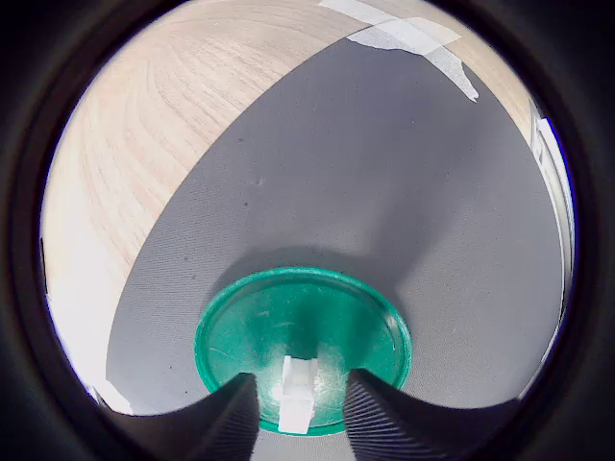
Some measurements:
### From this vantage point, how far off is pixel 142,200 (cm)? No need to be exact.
9 centimeters.

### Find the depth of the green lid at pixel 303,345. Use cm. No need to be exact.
Around 9 centimeters.

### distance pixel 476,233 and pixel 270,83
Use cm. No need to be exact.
Around 10 centimeters.

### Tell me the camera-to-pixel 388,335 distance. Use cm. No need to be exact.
9 centimeters, roughly.

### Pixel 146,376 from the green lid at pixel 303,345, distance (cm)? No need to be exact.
About 10 centimeters apart.

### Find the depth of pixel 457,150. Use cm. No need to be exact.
Maybe 9 centimeters.

